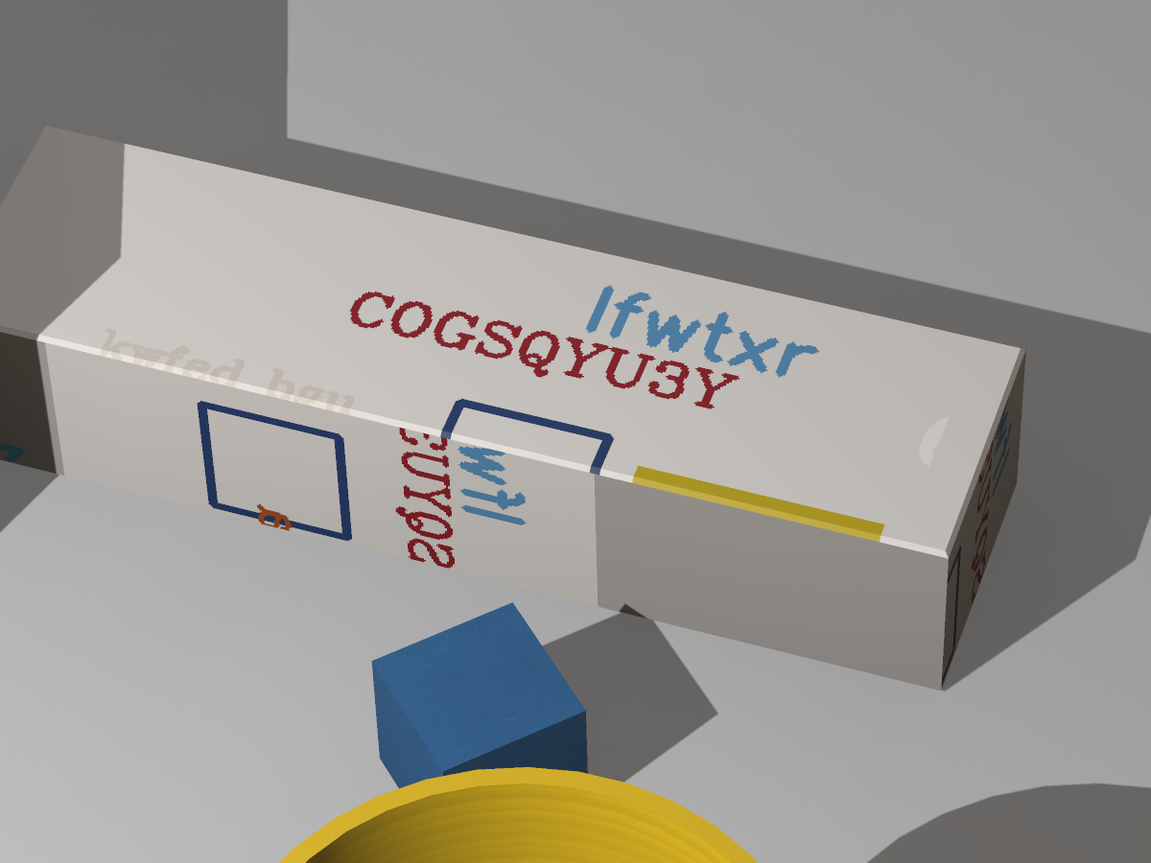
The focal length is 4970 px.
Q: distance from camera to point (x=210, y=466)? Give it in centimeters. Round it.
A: 87 centimetres
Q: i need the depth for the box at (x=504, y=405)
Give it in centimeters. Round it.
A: 85 centimetres
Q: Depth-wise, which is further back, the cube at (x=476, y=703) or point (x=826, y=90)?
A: point (x=826, y=90)
